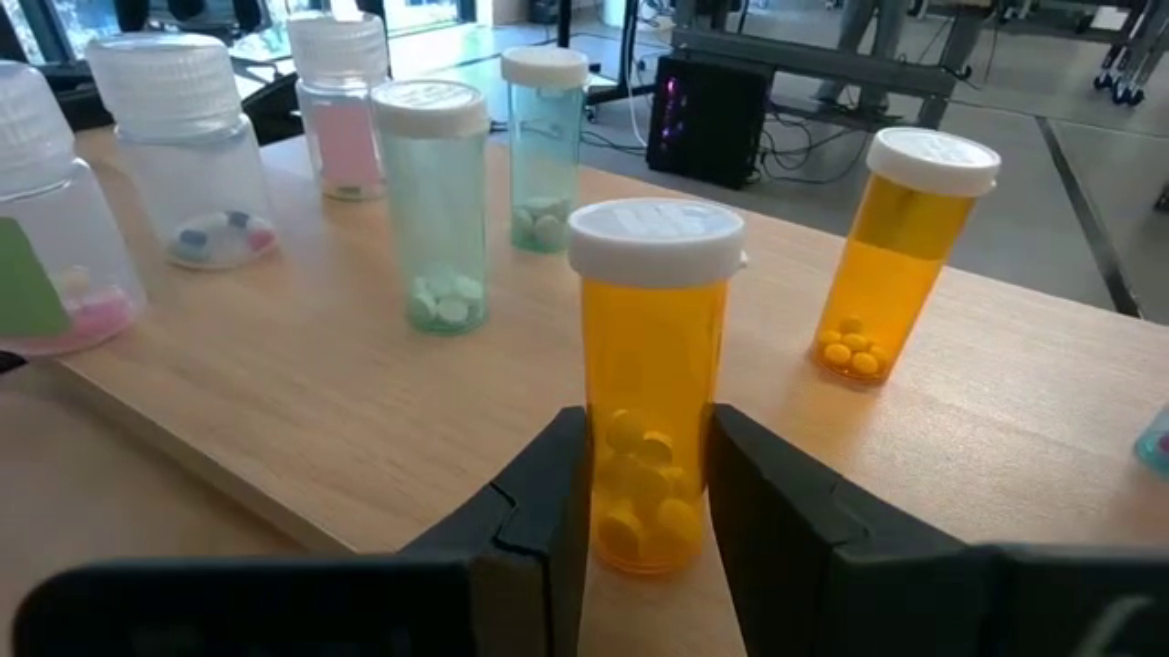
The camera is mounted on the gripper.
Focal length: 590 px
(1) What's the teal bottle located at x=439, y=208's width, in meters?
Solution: 0.025 m
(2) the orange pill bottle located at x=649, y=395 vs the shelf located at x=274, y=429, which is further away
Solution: the shelf
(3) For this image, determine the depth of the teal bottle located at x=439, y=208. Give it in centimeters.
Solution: 14.4 cm
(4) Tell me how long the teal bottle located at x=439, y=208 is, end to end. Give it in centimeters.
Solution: 6.5 cm
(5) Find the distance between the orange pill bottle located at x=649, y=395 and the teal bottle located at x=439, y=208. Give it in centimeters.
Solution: 8.1 cm
